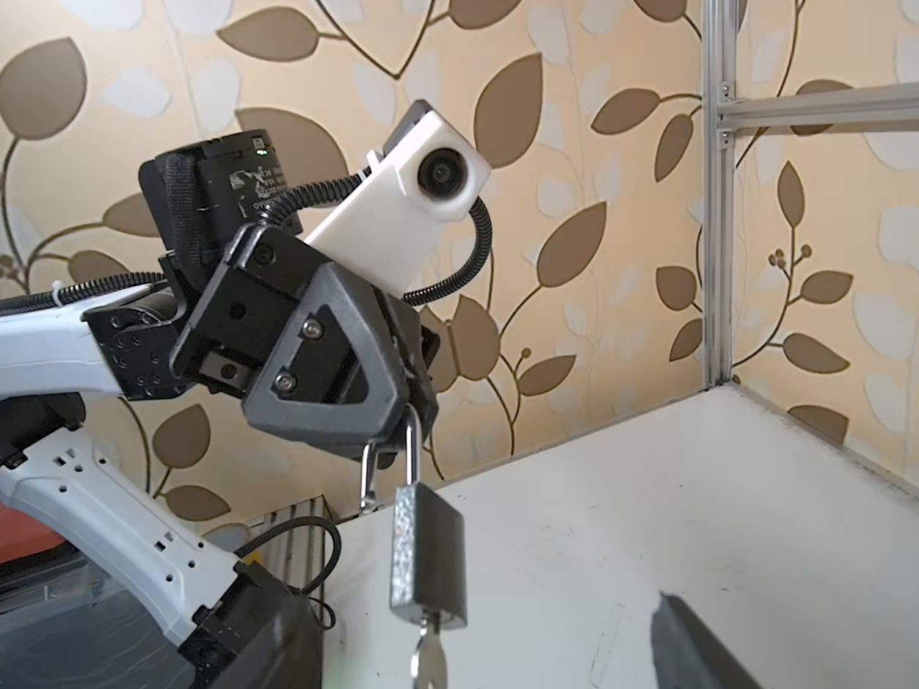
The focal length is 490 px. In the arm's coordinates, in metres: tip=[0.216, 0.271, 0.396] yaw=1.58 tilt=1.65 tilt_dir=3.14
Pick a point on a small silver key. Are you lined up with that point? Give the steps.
Small silver key: pixel (429, 657)
Going straight down, the gripper lands at: (480, 624)
Gap right in the picture ≈ -0.007 m
Gap up in the picture ≈ -0.012 m
Picture right, in the arm's axes = (cos(yaw), sin(yaw)) = (cos(1.58), sin(1.58)) = (-0.009, 1.000)
Picture up, in the arm's axes = (-sin(yaw), cos(yaw)) = (-1.000, -0.009)
Move = gap right × picture right + gap up × picture up = -0.007 × (-0.009, 1.000) + (-0.012) × (-1.000, -0.009) = (0.012, -0.007) m
Target = tip + move = (0.216, 0.271) + (0.012, -0.007) = (0.228, 0.264) m
Length of the move = √(0.012² + (-0.007)²) = 0.014 m
Lined up (within 0.02 m)? 0.014 < 0.02, so yes
